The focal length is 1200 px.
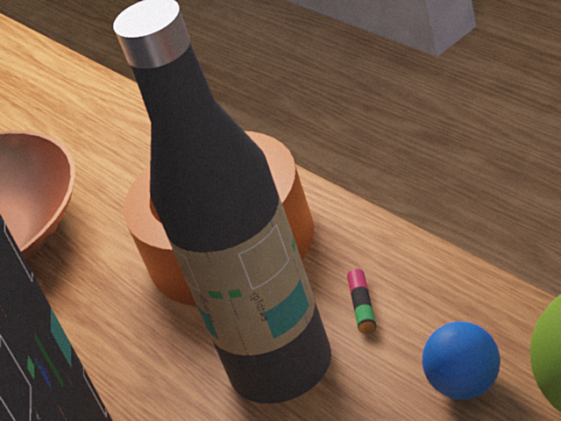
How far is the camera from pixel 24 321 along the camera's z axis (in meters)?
0.56

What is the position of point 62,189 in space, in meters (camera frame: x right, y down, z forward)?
(-0.149, -0.014, 0.822)

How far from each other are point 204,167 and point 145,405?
0.18 metres

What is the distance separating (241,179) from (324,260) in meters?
0.17

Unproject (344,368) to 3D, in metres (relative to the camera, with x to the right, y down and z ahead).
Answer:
(0.035, 0.087, 0.659)

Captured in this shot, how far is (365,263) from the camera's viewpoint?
0.72 metres

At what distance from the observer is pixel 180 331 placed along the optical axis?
715mm

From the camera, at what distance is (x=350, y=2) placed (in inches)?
91.87

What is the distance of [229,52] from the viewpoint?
2.43m

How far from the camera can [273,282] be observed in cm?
60.3

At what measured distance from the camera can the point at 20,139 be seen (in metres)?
0.86

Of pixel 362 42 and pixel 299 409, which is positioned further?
pixel 362 42

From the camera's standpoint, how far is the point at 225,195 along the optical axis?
1.852 feet

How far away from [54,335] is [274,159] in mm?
197

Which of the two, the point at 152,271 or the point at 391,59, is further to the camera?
the point at 391,59

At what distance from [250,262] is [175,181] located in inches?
2.29

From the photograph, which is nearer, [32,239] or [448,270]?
[448,270]
